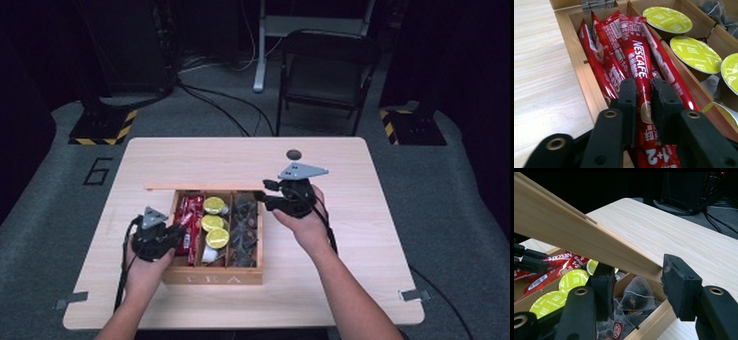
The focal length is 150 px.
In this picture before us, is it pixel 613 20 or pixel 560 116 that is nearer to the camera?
pixel 613 20

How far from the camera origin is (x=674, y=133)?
0.229 feet

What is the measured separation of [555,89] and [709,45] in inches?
7.53

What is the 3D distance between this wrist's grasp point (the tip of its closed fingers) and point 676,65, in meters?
0.037

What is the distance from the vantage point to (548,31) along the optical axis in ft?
0.822

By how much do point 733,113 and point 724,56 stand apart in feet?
0.214

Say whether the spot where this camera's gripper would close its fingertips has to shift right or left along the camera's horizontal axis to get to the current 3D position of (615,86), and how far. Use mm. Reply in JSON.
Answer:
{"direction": "left", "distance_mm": 21}

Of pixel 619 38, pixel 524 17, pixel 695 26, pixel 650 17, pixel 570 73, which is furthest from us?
pixel 524 17

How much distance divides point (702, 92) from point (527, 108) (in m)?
0.183

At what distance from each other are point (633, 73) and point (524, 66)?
18.1cm

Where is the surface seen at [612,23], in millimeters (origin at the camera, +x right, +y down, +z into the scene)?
(-13, -59, 149)

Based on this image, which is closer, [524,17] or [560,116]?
[560,116]

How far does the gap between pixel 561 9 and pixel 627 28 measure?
7.9cm

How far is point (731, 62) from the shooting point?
120mm

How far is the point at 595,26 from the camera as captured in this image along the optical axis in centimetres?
15.1

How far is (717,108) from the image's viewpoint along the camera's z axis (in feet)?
0.331

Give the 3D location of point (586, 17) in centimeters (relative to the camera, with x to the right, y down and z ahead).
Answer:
(-4.2, -7.0, 16.2)

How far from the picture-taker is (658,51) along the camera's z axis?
10.9cm

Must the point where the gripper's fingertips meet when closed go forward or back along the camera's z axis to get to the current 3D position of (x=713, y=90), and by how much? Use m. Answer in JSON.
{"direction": "forward", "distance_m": 0.024}

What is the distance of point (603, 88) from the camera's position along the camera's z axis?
4.12 inches

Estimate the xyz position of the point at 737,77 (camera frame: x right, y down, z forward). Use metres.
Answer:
(0.083, -0.005, 0.110)

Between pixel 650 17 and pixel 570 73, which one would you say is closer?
pixel 650 17

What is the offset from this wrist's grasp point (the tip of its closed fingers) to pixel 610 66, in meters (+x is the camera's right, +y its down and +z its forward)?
(-0.027, -0.021, 0.015)

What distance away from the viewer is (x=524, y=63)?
21.2 centimetres

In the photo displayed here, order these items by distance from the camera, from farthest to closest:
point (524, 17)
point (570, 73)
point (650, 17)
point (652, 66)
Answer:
point (524, 17)
point (570, 73)
point (650, 17)
point (652, 66)

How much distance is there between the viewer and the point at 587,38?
149 mm

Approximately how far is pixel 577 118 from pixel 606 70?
0.076 meters
